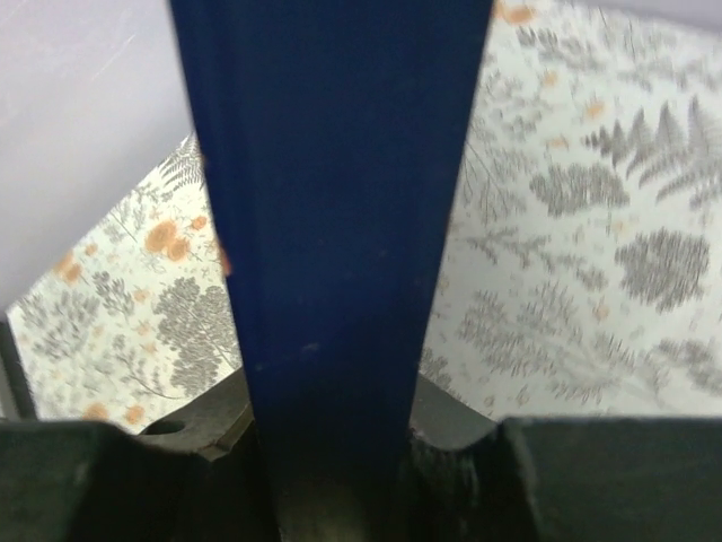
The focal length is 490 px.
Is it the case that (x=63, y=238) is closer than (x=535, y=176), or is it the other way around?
(x=535, y=176)

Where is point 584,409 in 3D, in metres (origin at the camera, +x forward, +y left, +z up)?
(0.329, -0.147, -0.091)

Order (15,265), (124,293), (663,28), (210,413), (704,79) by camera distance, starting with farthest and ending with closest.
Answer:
(15,265)
(124,293)
(663,28)
(704,79)
(210,413)

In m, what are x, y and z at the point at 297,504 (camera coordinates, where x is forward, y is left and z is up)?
(0.081, 0.011, -0.039)

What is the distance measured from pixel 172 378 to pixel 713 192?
47.8cm

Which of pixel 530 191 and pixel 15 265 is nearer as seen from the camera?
pixel 530 191

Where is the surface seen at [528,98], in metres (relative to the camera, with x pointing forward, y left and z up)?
(0.468, -0.156, 0.161)

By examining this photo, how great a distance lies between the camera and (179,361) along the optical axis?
469 millimetres

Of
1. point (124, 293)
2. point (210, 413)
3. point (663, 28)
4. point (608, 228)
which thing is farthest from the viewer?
point (124, 293)

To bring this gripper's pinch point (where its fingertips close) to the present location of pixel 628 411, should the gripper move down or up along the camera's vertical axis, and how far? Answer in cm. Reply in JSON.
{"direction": "down", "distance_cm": 7.0}

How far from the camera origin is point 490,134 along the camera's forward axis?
1.526ft

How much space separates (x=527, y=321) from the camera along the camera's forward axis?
369 millimetres

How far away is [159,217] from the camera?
23.17 inches

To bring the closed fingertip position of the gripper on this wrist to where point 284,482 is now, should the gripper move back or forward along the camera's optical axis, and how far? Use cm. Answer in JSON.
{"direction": "back", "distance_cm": 7.2}

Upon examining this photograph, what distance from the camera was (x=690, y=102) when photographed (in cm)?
40.8

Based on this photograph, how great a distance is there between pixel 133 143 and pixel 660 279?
2.084 ft

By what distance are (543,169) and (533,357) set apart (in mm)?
167

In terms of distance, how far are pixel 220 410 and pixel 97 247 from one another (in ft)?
2.015

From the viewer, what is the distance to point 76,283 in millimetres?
586

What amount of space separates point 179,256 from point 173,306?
6.3 cm

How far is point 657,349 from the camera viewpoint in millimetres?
331

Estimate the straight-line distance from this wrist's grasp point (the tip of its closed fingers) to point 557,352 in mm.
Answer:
254

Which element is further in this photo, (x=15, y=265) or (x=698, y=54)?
(x=15, y=265)

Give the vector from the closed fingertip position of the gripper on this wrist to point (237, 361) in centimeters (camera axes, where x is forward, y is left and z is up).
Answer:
(29.6, 10.5, -6.4)

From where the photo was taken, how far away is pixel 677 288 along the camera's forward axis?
1.130 ft

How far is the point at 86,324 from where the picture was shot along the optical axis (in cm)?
54.5

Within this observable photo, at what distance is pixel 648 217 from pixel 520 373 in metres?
0.152
